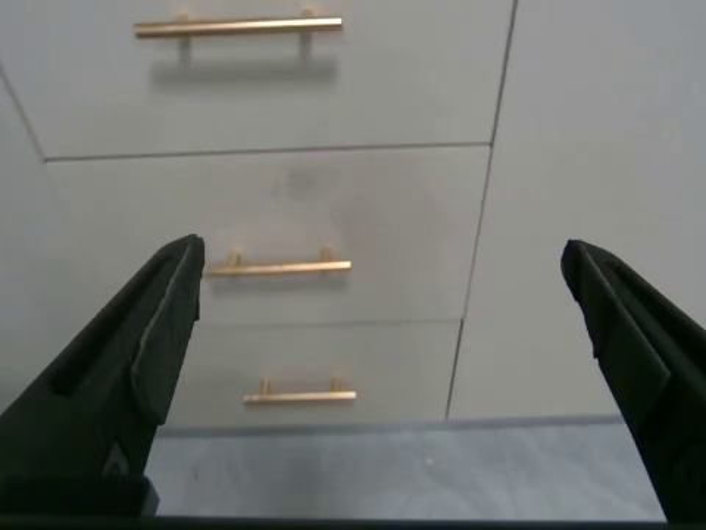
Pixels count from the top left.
1. What's the camera's distance to point (68, 323) in centimeters? No need to be exact.
58 cm
2. hey which is further back, point (444, 264) or point (274, 177)
point (444, 264)
3. Is the gap between the camera and point (491, 439) smaller than 60 cm? Answer yes or no.
no
4. From this vantage point, how far off is point (569, 119) in centimeters? No need to be exact.
43 cm
